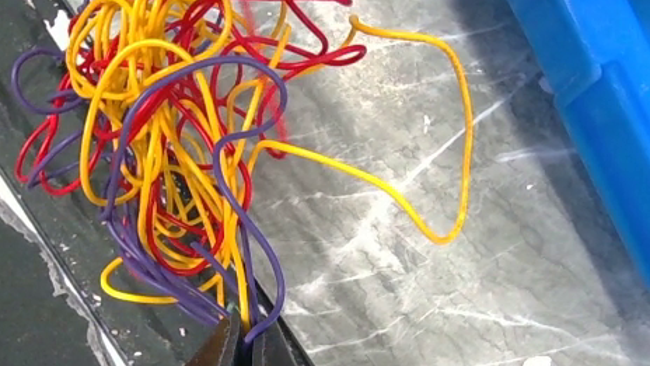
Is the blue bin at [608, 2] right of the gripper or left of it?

right

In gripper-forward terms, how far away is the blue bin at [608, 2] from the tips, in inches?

2.7

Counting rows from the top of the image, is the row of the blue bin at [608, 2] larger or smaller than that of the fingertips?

smaller

